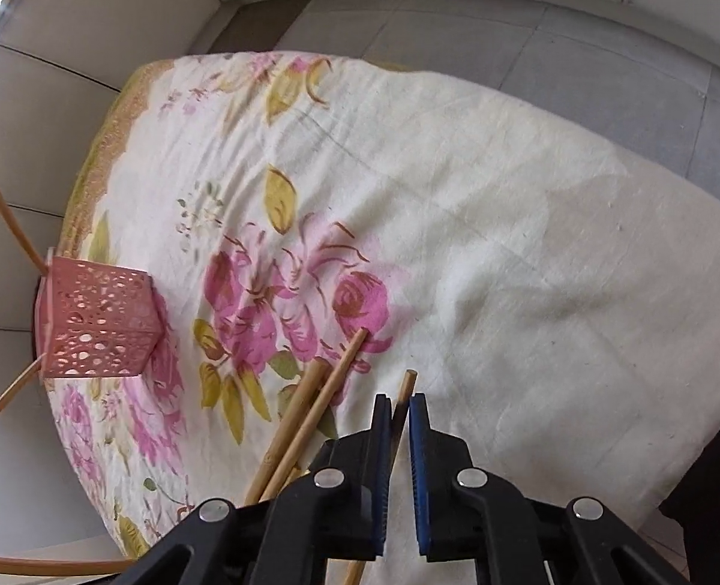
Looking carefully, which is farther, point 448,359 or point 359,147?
point 359,147

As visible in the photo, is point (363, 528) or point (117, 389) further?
point (117, 389)

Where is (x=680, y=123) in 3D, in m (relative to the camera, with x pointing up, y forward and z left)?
(0.248, 0.326, -0.430)

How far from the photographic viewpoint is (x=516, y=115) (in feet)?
0.465

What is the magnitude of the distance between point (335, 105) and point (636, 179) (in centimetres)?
16.5

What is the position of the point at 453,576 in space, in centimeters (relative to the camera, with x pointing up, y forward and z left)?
(-13.0, 12.9, -4.0)

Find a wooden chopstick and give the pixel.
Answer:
(404,391)

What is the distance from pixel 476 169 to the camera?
0.149 meters

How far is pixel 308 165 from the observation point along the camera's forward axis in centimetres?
20.2

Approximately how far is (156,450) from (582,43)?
756 millimetres

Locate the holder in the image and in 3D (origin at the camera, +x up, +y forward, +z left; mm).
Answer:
(98, 316), at (-14, 226, 196)

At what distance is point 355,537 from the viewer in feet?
0.208

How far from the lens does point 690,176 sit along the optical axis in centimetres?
32.0

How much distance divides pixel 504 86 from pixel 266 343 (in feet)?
1.667

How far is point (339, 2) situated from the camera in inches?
27.16

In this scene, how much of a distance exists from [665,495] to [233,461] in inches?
9.34

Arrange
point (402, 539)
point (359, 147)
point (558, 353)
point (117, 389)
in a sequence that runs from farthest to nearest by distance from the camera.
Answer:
1. point (117, 389)
2. point (359, 147)
3. point (402, 539)
4. point (558, 353)

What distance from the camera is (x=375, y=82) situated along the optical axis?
187 millimetres

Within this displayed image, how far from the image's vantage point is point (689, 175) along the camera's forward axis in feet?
1.051
